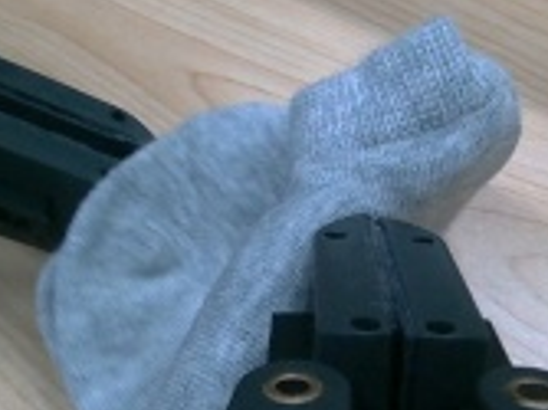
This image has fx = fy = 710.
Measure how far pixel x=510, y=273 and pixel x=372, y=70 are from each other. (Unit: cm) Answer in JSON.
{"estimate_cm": 6.5}
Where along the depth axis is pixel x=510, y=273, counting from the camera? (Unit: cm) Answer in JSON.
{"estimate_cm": 14.2}
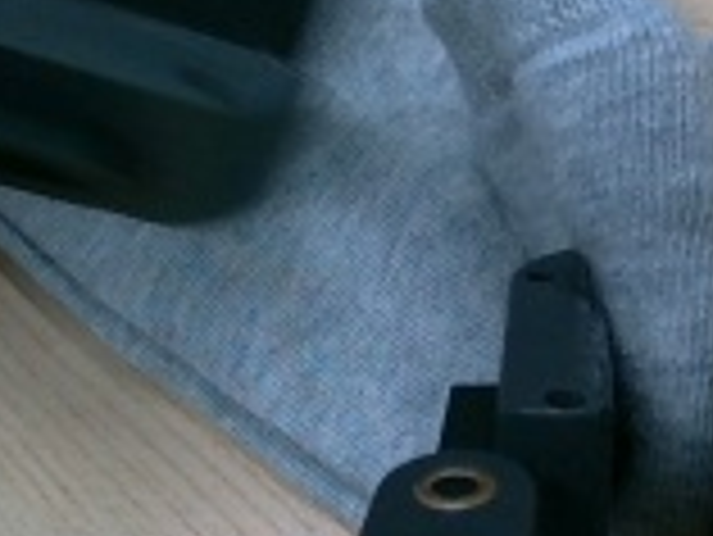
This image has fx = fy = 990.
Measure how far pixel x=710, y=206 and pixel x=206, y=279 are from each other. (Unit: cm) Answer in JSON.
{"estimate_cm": 7.3}
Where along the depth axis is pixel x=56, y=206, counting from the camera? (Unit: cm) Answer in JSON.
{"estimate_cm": 16.0}
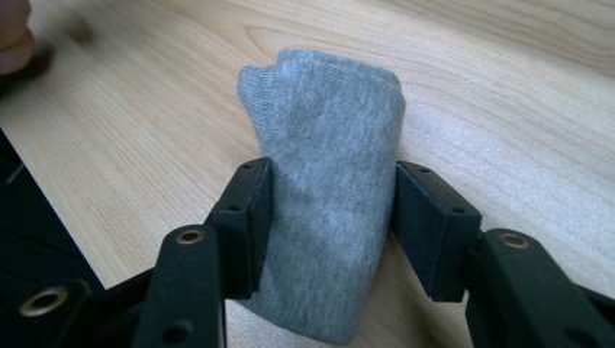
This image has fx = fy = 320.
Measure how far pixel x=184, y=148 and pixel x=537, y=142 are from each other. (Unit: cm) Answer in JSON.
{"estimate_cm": 14.6}
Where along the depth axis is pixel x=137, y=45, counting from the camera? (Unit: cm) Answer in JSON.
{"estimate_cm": 19.5}
